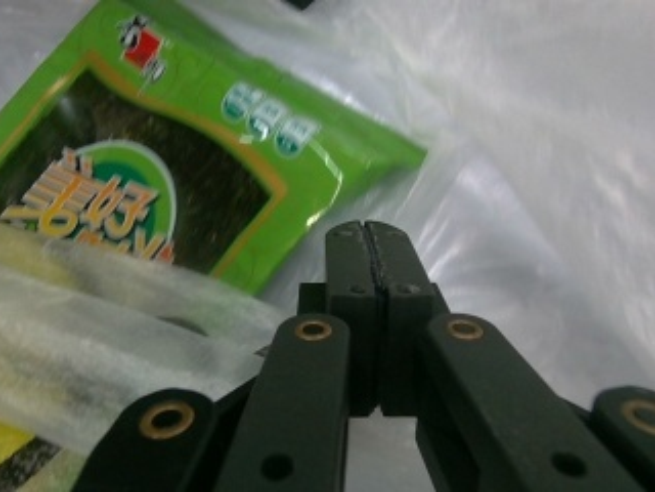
Which one is closer up, pixel column 168, row 23 or pixel column 430, row 220?
[a] pixel column 168, row 23
[b] pixel column 430, row 220
[b] pixel column 430, row 220
Which one is farther, camera-wise: pixel column 645, row 199 or pixel column 95, row 134?
[a] pixel column 645, row 199
[b] pixel column 95, row 134
[b] pixel column 95, row 134
what depth is the green packet at column 158, row 154 at
[a] 1.4 centimeters
[b] 12.9 centimeters
[c] 6.2 centimeters
[d] 3.0 centimeters
[b] 12.9 centimeters
What's nearer the camera in this picture, pixel column 373, row 140 or pixel column 600, row 339?
[a] pixel column 373, row 140
[b] pixel column 600, row 339
[b] pixel column 600, row 339
Pixel column 273, row 101 is how far from the camera?
[a] 21.9 centimeters
[b] 12.2 centimeters
[c] 6.9 centimeters
[d] 3.8 centimeters
[b] 12.2 centimeters
